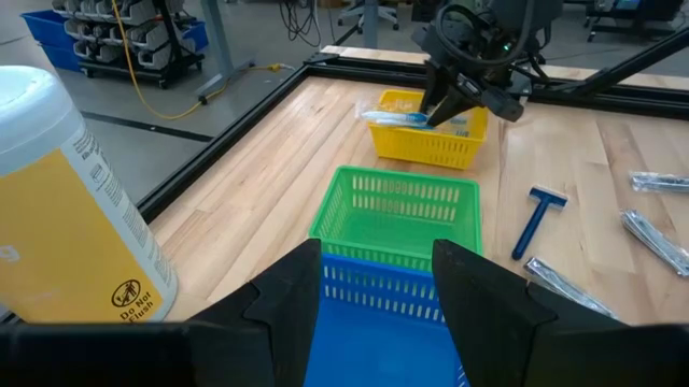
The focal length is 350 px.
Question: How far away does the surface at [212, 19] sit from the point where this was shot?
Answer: 2.51 meters.

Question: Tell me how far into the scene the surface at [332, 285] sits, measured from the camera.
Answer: 0.31 meters.

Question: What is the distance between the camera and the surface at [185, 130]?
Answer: 2.23 meters.

